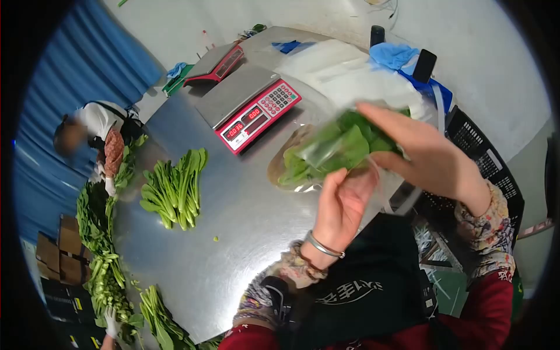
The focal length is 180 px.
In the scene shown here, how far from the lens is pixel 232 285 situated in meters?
0.417

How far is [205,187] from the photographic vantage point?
0.567 metres

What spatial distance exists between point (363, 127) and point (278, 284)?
0.255m

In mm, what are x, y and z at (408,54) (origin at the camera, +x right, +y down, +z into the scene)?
(512, -509, 474)

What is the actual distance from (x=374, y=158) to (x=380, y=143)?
77 millimetres

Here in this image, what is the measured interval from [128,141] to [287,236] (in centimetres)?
121.6

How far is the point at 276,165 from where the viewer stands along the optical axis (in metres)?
0.524

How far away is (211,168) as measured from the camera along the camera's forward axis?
0.600 metres

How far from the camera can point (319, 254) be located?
0.775ft

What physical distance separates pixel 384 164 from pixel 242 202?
0.426m

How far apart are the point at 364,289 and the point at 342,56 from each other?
32.40 inches

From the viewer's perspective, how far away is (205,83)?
88.0 centimetres

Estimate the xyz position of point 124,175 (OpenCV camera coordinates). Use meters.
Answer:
(-0.920, -0.013, 0.713)

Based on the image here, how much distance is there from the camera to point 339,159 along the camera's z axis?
24.3 centimetres

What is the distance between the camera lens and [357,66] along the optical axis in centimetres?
58.8

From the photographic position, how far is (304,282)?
0.821 ft

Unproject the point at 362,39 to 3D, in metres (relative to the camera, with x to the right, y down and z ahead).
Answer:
(0.387, -0.697, 0.638)
